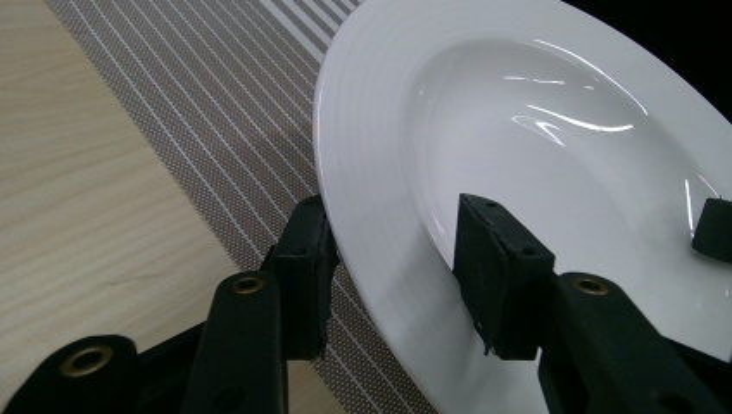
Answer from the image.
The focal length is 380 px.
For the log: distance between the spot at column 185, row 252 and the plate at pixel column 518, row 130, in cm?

The distance is about 17.3 cm.

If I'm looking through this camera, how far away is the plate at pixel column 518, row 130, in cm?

The depth is 17.4 cm.

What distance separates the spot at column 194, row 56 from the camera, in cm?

Approximately 26.8 cm.

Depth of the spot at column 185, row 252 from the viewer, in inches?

It's 7.4 in away.

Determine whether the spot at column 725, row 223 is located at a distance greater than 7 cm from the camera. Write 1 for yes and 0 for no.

1

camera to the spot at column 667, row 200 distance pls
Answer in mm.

Depth: 173 mm.

